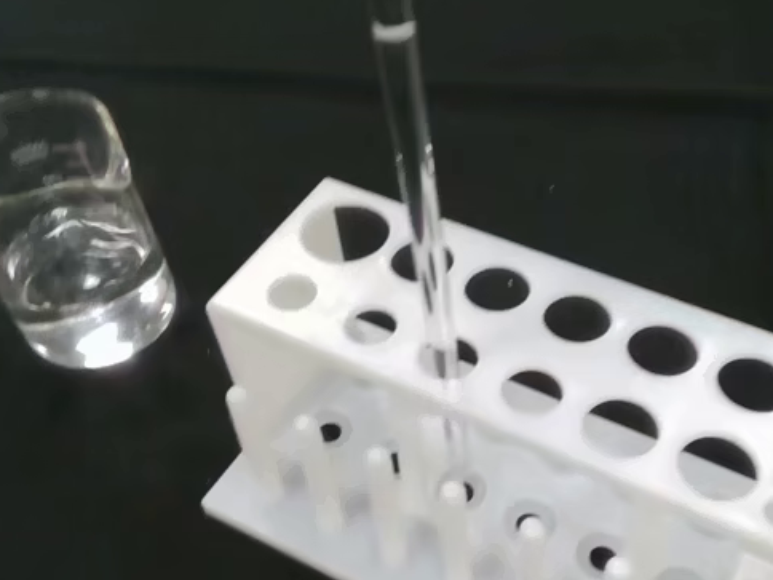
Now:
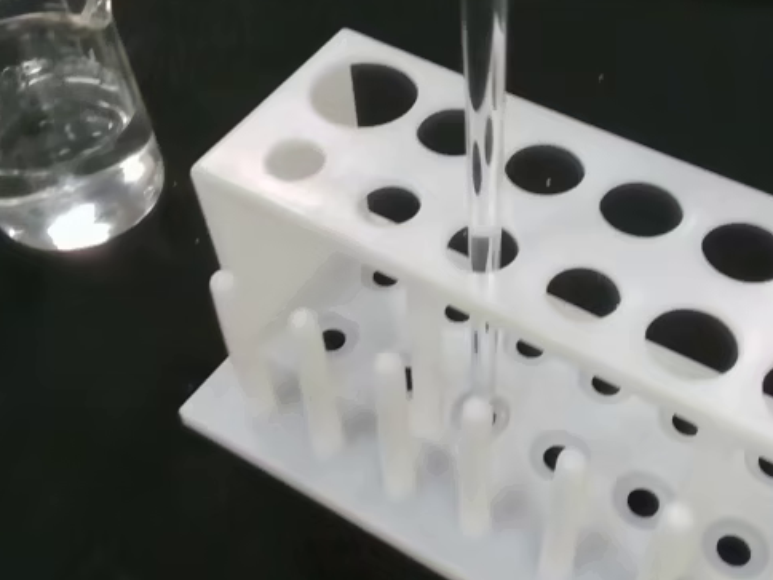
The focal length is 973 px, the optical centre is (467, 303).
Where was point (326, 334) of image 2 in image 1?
[324, 428]
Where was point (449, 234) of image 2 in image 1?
[421, 347]
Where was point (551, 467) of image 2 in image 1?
[519, 534]
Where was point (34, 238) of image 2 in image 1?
[65, 358]
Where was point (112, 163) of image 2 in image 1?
[131, 289]
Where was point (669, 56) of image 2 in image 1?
[610, 158]
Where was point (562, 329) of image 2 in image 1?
[516, 423]
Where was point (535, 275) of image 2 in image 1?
[493, 378]
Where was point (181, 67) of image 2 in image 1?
[183, 194]
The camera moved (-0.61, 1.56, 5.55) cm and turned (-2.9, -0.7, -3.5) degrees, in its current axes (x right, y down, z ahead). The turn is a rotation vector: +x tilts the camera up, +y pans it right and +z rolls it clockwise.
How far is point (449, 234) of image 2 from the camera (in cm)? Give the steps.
Same point in image 1: (421, 347)
Lens distortion: small
Corrected for the turn = (421, 347) rotated by (2.9, 0.7, 3.5) degrees = (432, 295)
Parallax in y = 295 - 234 = 61 px
Pixels from centre = 295 - 303 = -8 px
Depth = (focal length · move down - pixels from centre · move ahead) / parallax = (973 · 1.56 - (-8) · 5.55) / 61 = (1517.88 - (-44.4)) / 61 = 1562.28 / 61 = 25.6 cm
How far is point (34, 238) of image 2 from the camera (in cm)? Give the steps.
Same point in image 1: (65, 358)
Lens distortion: small
Corrected for the turn = (65, 358) rotated by (2.9, 0.7, 3.5) degrees = (78, 284)
Parallax in y = 284 - 238 = 46 px
Pixels from centre = 284 - 303 = -19 px
Depth = (focal length · move down - pixels from centre · move ahead) / parallax = (973 · 1.56 - (-19) · 5.55) / 46 = (1517.88 - (-105.45)) / 46 = 1623.33 / 46 = 35.3 cm
